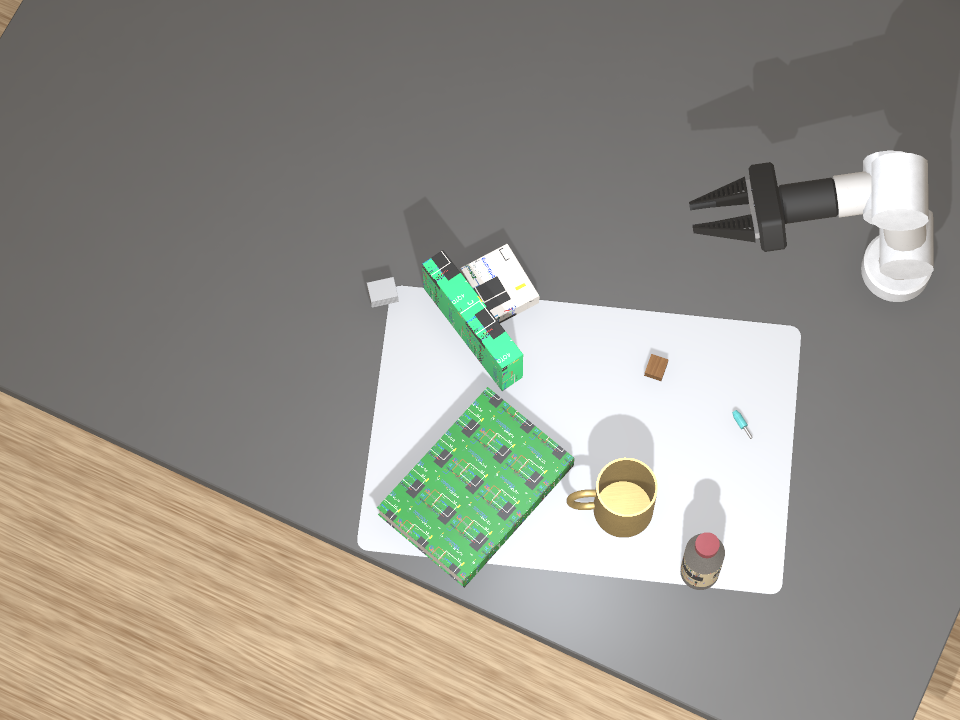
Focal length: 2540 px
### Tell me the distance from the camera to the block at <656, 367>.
~3.35 m

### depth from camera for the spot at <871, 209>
~3.23 m

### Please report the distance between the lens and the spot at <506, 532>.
~3.26 m

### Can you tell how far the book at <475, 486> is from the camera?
~3.28 m

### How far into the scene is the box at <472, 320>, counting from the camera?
~3.29 m

